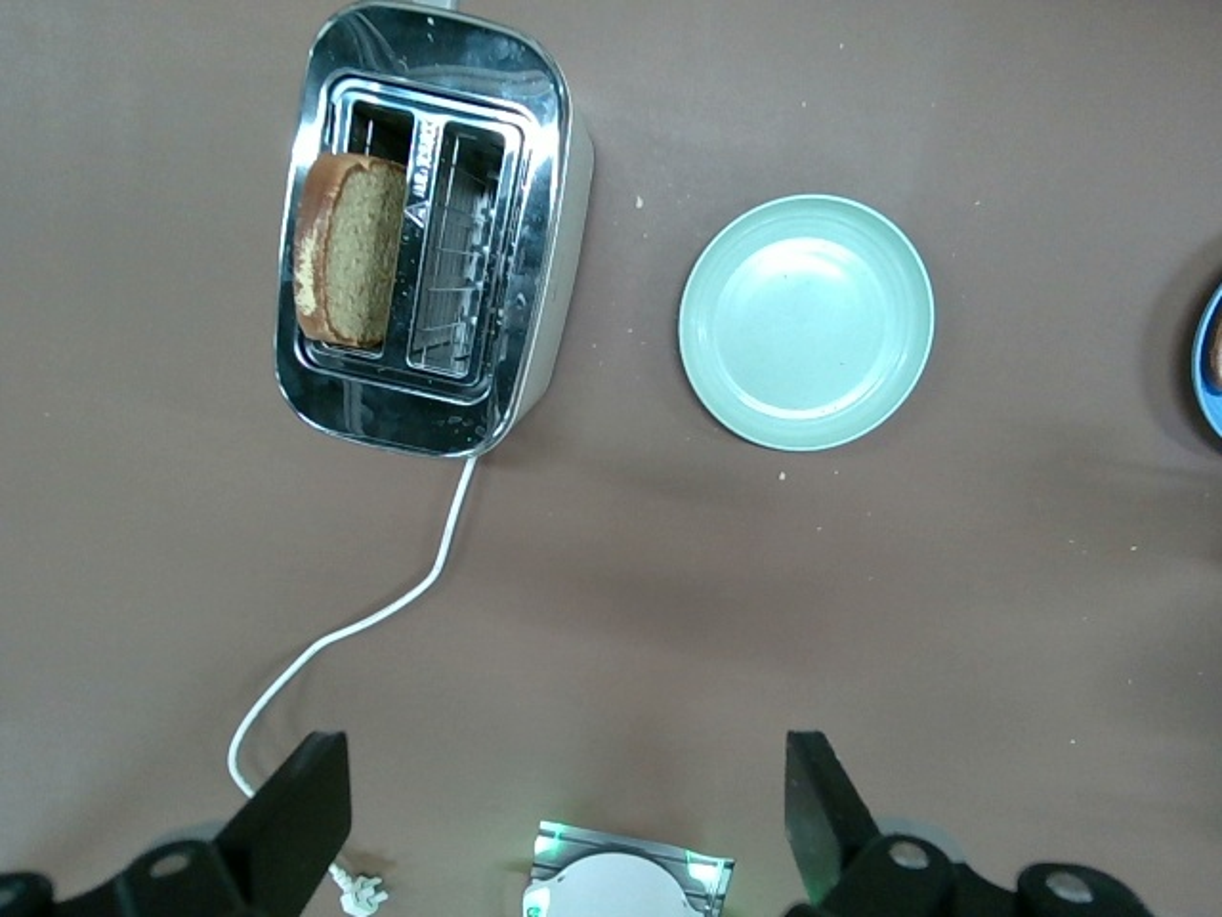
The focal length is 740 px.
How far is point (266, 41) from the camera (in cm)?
56.5
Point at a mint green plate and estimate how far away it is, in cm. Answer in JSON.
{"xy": [808, 297], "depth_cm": 59.0}
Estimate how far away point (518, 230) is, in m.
0.416
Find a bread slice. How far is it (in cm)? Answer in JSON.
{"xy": [350, 211], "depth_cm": 39.4}
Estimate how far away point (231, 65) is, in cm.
57.1
